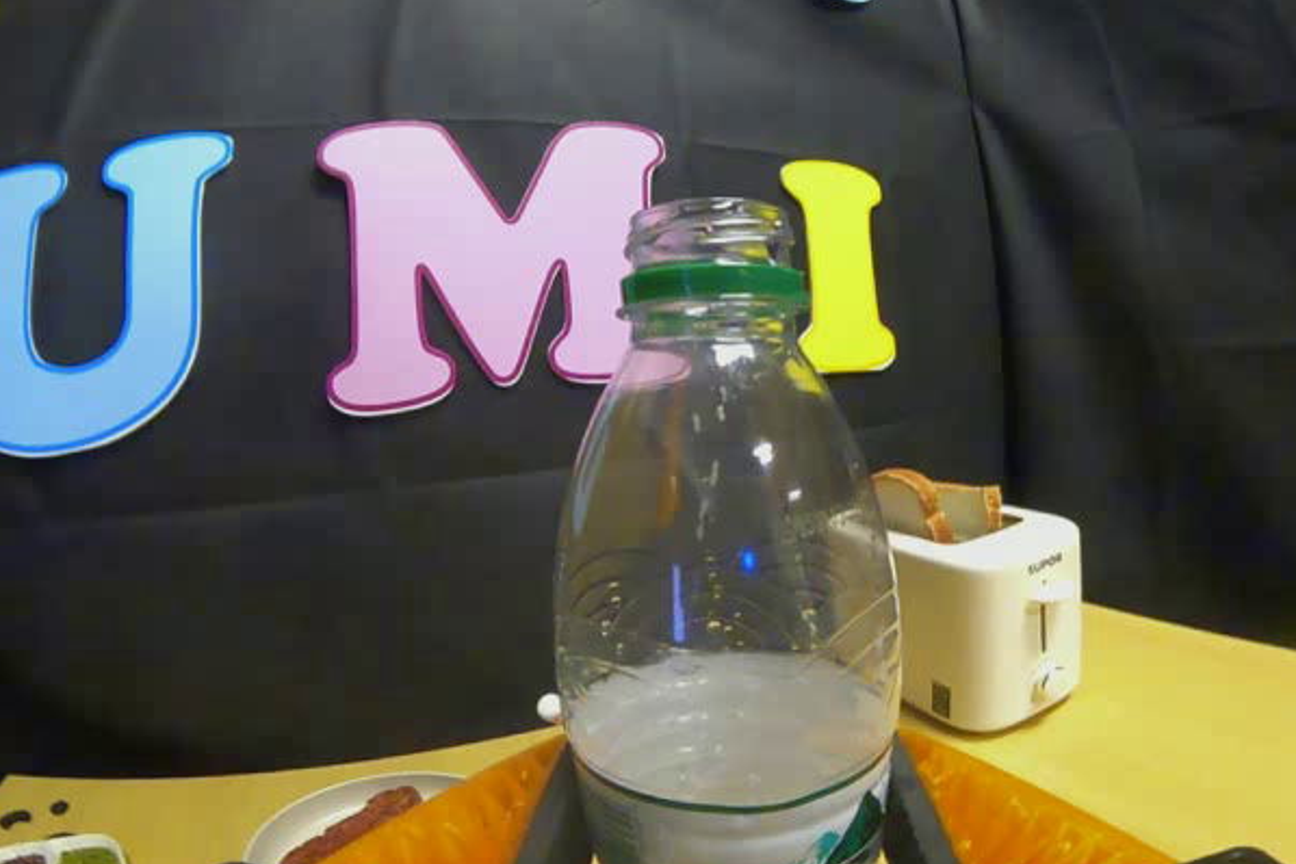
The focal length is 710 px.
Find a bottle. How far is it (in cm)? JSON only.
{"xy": [720, 557], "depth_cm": 9.9}
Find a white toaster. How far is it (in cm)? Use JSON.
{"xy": [991, 590], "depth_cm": 43.1}
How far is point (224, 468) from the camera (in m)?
0.440
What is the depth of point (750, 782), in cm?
9.6
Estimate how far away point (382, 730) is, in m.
0.506
